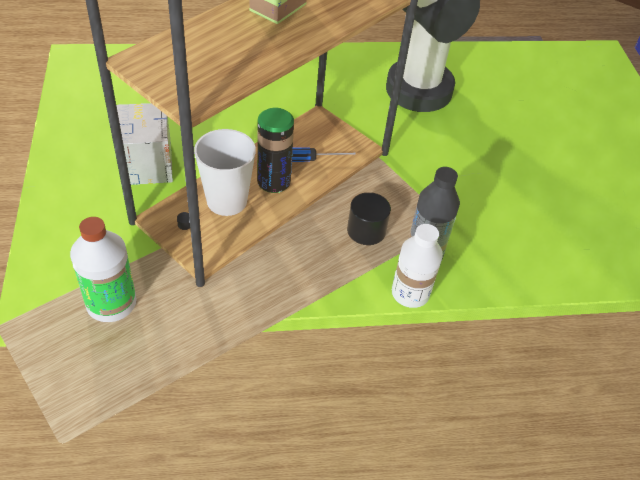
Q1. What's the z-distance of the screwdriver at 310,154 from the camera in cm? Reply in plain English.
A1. Looks like 118.8 centimeters.

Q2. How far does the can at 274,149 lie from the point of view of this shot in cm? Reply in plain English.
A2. 107.7 centimeters, roughly.

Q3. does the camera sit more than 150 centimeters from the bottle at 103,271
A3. No

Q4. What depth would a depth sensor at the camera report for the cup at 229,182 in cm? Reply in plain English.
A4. The camera is 104.8 centimeters from the cup at 229,182.

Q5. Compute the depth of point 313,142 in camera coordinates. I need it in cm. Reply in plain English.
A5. Maybe 123.4 centimeters.

